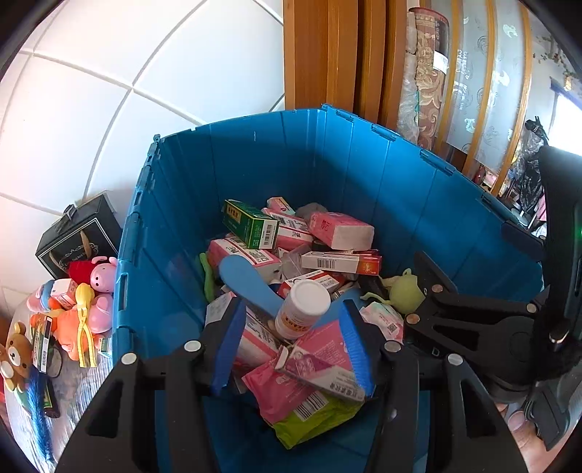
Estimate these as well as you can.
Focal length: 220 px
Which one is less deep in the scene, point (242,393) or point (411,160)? point (242,393)
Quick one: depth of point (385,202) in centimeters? 37cm
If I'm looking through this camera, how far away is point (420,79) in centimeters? 64cm
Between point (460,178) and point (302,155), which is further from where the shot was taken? point (302,155)
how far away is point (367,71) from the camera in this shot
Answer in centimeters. 53cm
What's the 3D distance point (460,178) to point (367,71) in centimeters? 57cm
